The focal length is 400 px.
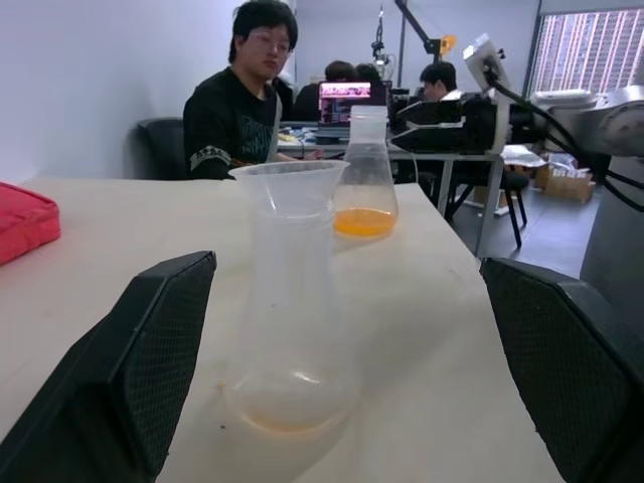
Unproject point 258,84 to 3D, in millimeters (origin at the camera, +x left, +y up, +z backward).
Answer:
(162, 405, -1004)

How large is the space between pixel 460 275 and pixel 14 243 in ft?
1.629

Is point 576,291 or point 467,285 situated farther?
point 467,285

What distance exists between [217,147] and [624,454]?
982 mm

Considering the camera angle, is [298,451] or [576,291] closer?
[576,291]

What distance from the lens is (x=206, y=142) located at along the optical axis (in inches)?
37.66

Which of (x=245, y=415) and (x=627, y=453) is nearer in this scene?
(x=627, y=453)

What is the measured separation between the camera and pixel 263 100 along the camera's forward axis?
1033 millimetres

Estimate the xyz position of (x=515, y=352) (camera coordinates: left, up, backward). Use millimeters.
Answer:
(-42, -24, -86)

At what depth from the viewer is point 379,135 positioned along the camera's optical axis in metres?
0.397

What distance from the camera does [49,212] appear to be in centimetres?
49.4

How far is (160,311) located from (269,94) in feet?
3.522

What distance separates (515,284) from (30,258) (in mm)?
513

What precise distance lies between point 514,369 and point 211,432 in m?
0.184

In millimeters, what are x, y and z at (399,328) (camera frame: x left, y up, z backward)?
(-63, -69, -323)

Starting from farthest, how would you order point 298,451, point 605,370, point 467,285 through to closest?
1. point 467,285
2. point 298,451
3. point 605,370

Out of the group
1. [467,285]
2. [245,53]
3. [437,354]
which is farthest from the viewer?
[245,53]

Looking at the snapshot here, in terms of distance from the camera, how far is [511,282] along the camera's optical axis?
0.088 meters

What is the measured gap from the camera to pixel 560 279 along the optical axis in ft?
0.252

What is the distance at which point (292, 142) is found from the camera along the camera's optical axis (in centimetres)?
120.0

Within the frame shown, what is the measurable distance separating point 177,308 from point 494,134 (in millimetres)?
401

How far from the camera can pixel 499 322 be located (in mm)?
95

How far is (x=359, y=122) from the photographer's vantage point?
1.302 feet
